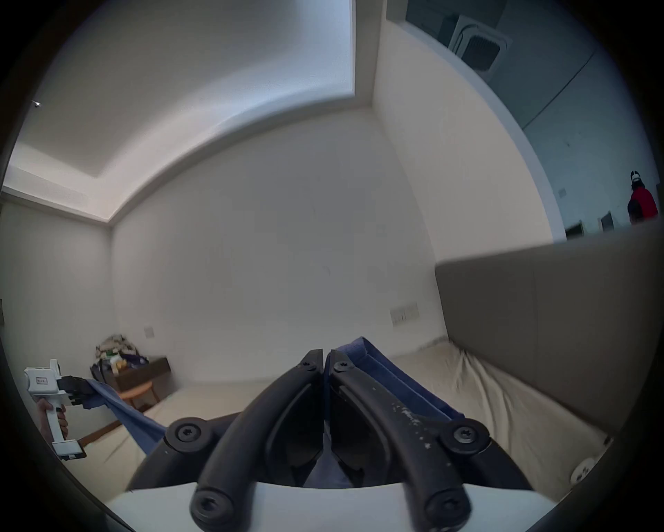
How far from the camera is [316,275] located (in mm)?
1189

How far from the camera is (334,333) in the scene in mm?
1162

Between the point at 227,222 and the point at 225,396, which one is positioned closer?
the point at 225,396

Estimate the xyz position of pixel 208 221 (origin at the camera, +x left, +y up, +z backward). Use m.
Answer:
(0.932, 0.340, -1.269)

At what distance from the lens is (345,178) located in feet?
4.001

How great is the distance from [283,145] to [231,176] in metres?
0.464

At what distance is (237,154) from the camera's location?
1.293 meters

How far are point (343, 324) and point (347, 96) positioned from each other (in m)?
1.645

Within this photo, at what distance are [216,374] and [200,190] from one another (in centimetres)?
148.0

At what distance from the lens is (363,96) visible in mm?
1147

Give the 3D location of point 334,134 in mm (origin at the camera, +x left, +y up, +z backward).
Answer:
(-17, 985, -1251)

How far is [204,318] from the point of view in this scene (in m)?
1.227

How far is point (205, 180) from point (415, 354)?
1.999 meters

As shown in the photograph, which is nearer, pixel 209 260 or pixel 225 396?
pixel 225 396

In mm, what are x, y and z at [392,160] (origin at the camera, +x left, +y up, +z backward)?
(-418, 744, -1207)

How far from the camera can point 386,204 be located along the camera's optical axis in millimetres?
1188

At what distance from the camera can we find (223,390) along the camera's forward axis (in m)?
1.038

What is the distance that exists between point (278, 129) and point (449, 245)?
1493 millimetres

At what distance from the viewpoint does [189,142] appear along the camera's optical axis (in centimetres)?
121.6

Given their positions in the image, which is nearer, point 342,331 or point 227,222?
point 342,331

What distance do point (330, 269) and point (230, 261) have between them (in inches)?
27.20
